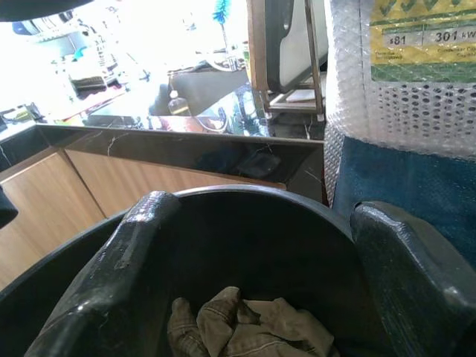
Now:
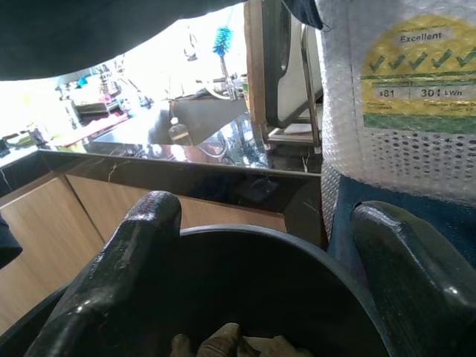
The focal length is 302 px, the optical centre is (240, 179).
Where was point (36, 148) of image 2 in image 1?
[33, 122]
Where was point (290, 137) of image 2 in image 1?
[292, 104]
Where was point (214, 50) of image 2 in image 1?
[214, 17]
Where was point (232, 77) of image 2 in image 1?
[233, 47]
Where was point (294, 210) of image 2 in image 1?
[296, 179]
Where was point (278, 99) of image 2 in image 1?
[280, 62]
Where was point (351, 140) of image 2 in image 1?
[357, 97]
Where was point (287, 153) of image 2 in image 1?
[289, 121]
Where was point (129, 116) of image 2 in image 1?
[127, 89]
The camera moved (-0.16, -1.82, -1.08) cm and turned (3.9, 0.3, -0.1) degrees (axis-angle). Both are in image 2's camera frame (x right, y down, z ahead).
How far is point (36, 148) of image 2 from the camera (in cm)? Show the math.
In image 1: (33, 122)
Lens distortion: small
Without the rotation = (33, 122) rotated by (-3.9, -0.3, 0.1) degrees = (33, 143)
Parallax in y = 143 - 148 = -5 px, too small to triangulate
Estimated depth ~ 112.9 cm
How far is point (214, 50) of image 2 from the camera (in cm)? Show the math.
In image 1: (214, 17)
Lens distortion: small
Without the rotation = (214, 17) rotated by (-3.9, -0.3, 0.1) degrees = (214, 42)
Parallax in y = 42 - 50 = -8 px, too small to triangulate
Estimated depth ~ 92.3 cm
